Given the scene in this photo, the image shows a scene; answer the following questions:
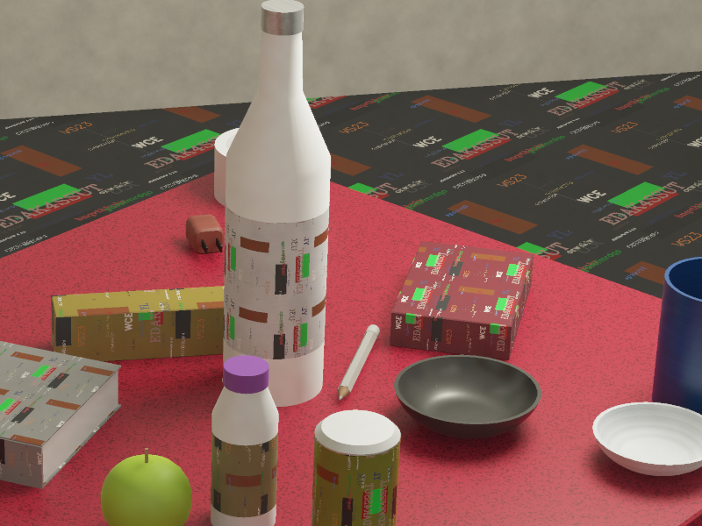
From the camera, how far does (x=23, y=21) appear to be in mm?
4139

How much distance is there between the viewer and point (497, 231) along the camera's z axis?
12.567 ft

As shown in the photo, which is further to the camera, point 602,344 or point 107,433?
point 602,344

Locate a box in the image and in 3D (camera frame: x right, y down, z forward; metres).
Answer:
[462,301], at (0.089, 0.030, 1.817)

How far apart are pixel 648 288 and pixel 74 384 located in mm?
2100

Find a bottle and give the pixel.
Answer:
(278, 220)

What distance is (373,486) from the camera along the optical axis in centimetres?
139.8

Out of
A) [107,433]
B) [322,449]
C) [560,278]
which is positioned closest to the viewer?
[322,449]

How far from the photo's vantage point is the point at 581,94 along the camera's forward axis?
444.1 cm

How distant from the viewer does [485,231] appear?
3.83 meters

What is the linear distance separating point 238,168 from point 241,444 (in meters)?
0.23

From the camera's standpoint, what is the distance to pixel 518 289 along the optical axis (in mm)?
1840

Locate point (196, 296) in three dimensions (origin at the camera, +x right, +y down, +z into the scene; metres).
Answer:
(-0.120, 0.026, 1.780)

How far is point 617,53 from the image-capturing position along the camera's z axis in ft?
14.82

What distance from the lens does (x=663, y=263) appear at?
3737mm

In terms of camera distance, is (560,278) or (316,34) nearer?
(560,278)

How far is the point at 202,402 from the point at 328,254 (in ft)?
0.95

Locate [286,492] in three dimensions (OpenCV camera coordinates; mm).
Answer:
(-45, 160, 1597)

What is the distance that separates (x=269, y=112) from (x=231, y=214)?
0.08m
